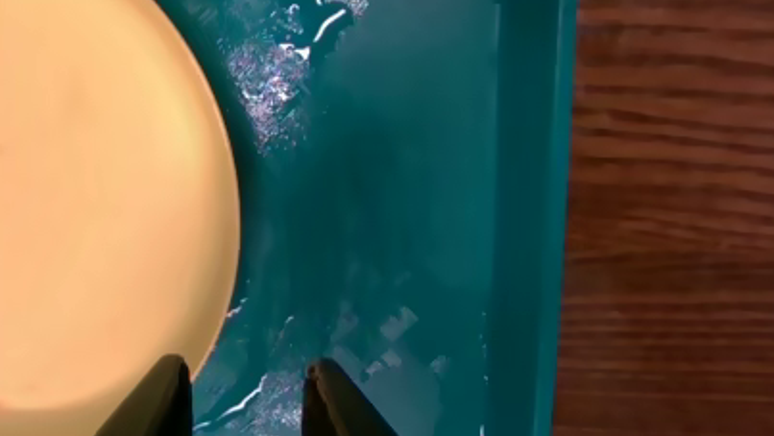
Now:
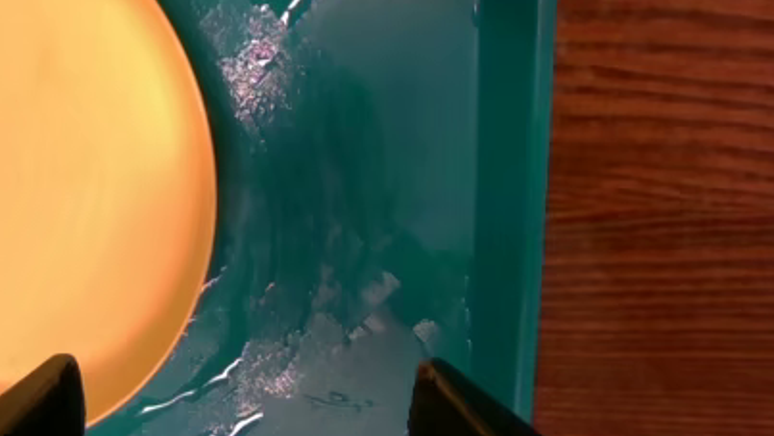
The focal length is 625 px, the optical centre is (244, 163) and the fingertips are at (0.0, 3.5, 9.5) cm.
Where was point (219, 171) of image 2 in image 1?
[242, 206]
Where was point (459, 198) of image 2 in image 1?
[478, 237]
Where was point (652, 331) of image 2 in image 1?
[669, 371]
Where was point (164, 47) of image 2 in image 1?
[189, 83]
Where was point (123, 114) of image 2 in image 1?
[149, 148]
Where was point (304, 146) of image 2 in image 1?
[325, 183]
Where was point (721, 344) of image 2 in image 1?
[739, 387]
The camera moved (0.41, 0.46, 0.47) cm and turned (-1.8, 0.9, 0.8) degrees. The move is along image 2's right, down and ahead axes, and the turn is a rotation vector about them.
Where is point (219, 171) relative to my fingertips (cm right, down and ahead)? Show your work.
Match in image 1: (242, 206)
Lens distortion: small
Without the rotation = (242, 206) rotated by (1.8, -0.9, -0.8) degrees = (233, 186)
Disparity in y = 186 − 171 = 15 px
Pixels from centre = 186 − 163 = 23 px
Depth = (focal length × move down − pixels from centre × move ahead) / disparity = (625 × 0.46 − 23 × 0.47) / 15 = (287.5 − 10.81) / 15 = 276.69 / 15 = 18.4 cm
Right of the camera = (x − centre x) × depth / focal length = (219 − 244) × 18.4 / 625 = -0.7 cm
Down from the camera = (y − centre y) × depth / focal length = (171 − 163) × 18.4 / 625 = 0.2 cm
From the fingertips = (right, down, depth) − fingertips = (-0.7, 0.2, 18.4) − (0.0, 3.5, 9.5) = (-0.7, -3.3, 8.9) cm
Between the fingers? no
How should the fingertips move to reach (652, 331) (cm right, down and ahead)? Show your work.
Match in image 1: (669, 371)
Lens distortion: small
Without the rotation = (669, 371) rotated by (1.8, -0.9, -0.8) degrees = (653, 342)
Disparity in y = 342 − 331 = 11 px
Pixels from centre = 342 − 163 = 179 px
Depth = (focal length × move down − pixels from centre × move ahead) / disparity = (625 × 0.46 − 179 × 0.47) / 11 = (287.5 − 84.13) / 11 = 203.37 / 11 = 18.5 cm
Right of the camera = (x − centre x) × depth / focal length = (652 − 244) × 18.5 / 625 = 12.1 cm
Down from the camera = (y − centre y) × depth / focal length = (331 − 163) × 18.5 / 625 = 5.0 cm
From the fingertips = (right, down, depth) − fingertips = (12.1, 5.0, 18.5) − (0.0, 3.5, 9.5) = (12.1, 1.5, 9.0) cm
Between the fingers? no
